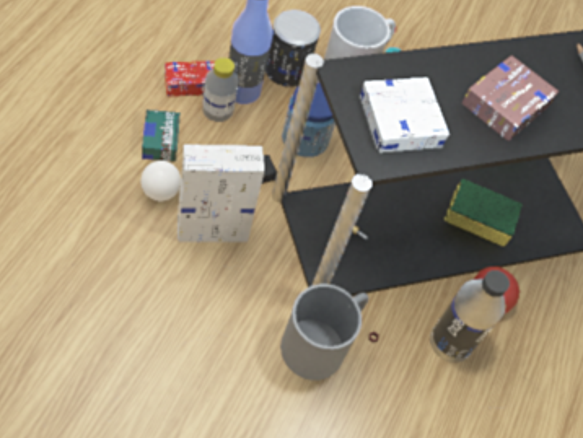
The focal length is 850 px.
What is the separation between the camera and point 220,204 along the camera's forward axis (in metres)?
1.12

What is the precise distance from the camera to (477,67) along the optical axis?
3.420 ft

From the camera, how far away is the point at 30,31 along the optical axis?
135.2cm

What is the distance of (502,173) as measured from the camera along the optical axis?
52.64 inches

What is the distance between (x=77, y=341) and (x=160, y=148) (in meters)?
0.31

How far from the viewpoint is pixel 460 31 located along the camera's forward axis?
4.938 feet

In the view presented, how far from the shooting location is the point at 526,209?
1.31 metres

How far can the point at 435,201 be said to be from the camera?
1.29 metres

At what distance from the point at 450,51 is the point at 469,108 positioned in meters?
0.09

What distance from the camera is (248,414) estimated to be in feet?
3.56

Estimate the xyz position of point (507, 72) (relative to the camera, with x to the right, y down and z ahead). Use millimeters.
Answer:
(256, -174, 1005)

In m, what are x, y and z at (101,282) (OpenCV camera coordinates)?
(-0.256, 0.085, 1.144)

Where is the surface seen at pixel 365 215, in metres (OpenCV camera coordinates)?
(0.109, -0.005, 1.255)

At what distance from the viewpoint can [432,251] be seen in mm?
1241
